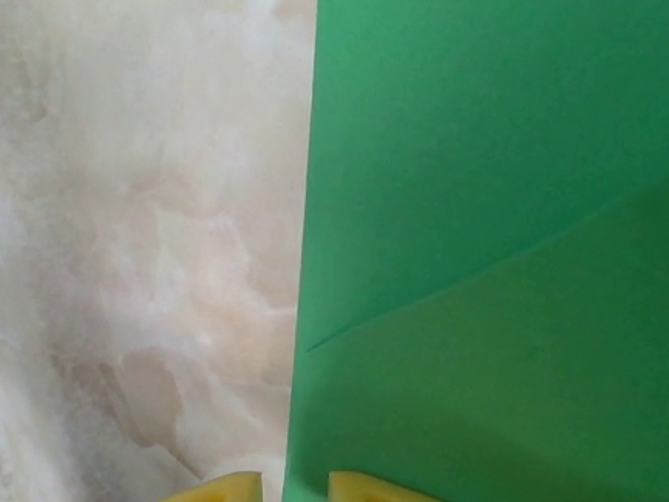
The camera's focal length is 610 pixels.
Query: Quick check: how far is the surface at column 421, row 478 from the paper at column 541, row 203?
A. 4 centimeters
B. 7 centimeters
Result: A. 4 centimeters
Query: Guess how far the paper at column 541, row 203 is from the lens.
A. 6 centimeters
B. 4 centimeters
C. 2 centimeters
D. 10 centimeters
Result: A. 6 centimeters
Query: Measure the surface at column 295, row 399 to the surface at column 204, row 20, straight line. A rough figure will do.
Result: 6 centimeters
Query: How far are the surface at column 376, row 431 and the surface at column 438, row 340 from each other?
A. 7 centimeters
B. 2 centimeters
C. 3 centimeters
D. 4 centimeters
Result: B. 2 centimeters
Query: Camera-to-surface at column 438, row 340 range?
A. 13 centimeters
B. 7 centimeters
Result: B. 7 centimeters
